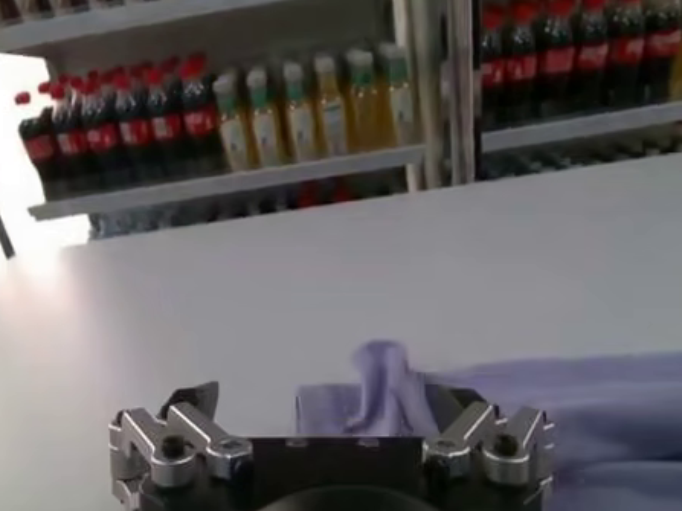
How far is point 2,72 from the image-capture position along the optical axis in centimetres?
144.1

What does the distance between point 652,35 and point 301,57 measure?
0.72m

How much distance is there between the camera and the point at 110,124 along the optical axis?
40.86 inches

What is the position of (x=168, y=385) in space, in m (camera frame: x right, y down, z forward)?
(-0.114, 0.086, 0.321)

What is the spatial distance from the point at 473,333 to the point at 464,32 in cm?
76.1

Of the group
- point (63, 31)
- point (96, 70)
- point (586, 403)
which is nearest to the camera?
point (586, 403)

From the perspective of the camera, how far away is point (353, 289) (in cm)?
41.2

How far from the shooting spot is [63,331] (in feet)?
1.31

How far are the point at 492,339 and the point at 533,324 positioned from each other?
3.3cm

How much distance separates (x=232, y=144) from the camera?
1.08 metres

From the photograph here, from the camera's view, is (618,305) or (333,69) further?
(333,69)

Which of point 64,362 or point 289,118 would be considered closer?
point 64,362

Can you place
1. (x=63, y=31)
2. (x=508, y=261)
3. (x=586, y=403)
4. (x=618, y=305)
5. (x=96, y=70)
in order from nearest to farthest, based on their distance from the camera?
1. (x=586, y=403)
2. (x=618, y=305)
3. (x=508, y=261)
4. (x=63, y=31)
5. (x=96, y=70)

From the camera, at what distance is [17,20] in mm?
987

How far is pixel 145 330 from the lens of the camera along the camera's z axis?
0.39 metres

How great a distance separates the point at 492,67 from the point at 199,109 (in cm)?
61.3

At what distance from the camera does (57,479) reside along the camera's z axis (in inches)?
10.05

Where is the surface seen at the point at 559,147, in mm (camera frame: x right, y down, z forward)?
(562, -280, 1373)

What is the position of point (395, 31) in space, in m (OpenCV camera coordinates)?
(0.142, -0.592, 1.366)

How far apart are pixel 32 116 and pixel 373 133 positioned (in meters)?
0.75

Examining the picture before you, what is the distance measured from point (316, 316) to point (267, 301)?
5.1 centimetres

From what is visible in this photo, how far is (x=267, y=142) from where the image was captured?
1087 millimetres

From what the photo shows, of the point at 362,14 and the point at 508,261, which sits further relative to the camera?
the point at 362,14
